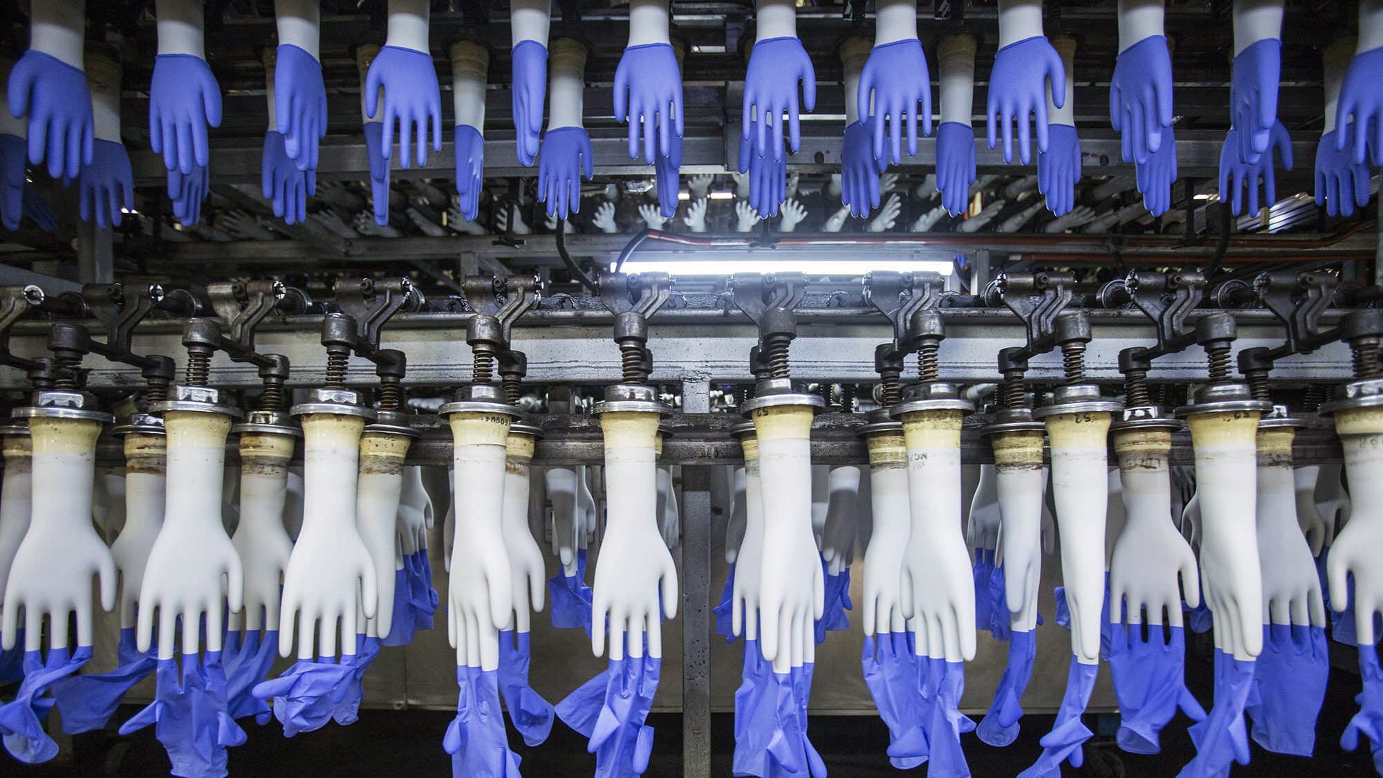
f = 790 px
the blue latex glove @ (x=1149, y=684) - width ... 8.6 cm.
